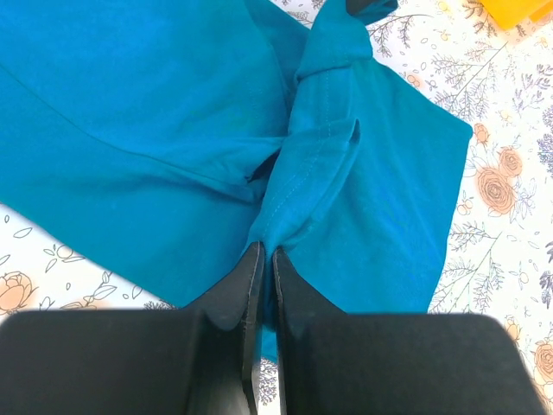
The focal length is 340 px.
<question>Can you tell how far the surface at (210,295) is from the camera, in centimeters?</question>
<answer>8.9 centimeters</answer>
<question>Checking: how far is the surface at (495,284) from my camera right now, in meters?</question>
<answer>0.268 meters</answer>
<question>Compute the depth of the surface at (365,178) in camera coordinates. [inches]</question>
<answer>9.0 inches</answer>
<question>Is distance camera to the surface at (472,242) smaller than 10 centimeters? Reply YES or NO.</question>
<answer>NO</answer>
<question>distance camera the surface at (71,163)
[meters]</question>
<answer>0.190 meters</answer>
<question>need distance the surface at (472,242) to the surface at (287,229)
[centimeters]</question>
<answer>20.5 centimeters</answer>
